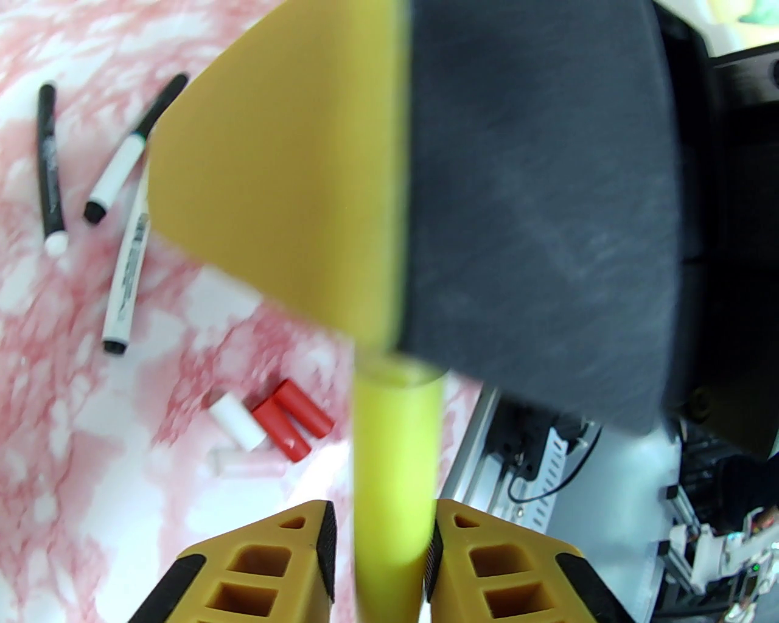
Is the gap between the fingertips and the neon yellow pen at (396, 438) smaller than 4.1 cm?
Yes
